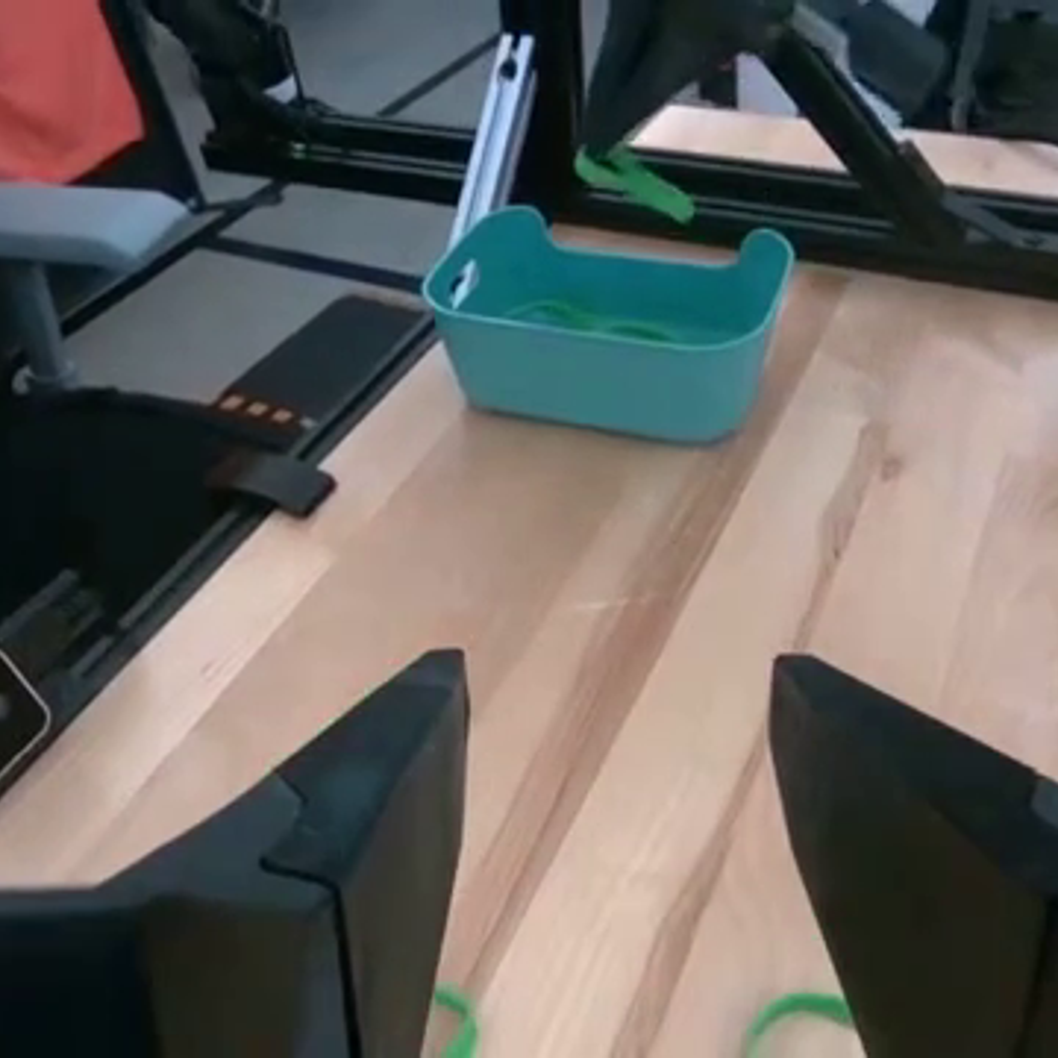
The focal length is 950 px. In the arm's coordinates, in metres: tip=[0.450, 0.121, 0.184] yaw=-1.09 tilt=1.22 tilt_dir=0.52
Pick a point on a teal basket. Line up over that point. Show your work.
Teal basket: at (598, 339)
Spot straight below the gripper: below the image
Offset right in the image ≈ 0.003 m
Offset up in the image ≈ 0.272 m
Image right, in the arm's axes = (cos(yaw), sin(yaw)) = (cos(-1.09), sin(-1.09)) = (0.462, -0.887)
Image up, in the arm's axes = (-sin(yaw), cos(yaw)) = (0.887, 0.462)
Move = offset right * image right + offset up * image up = 0.003 * (0.462, -0.887) + 0.272 * (0.887, 0.462) = (0.243, 0.123) m
Target = tip + move = (0.450, 0.121) + (0.243, 0.123) = (0.693, 0.244) m
Distance to move = sqrt(0.243^2 + 0.123^2) = 0.272 m
Lined up already (within 0.02 m)? 0.272 >= 0.02, so no
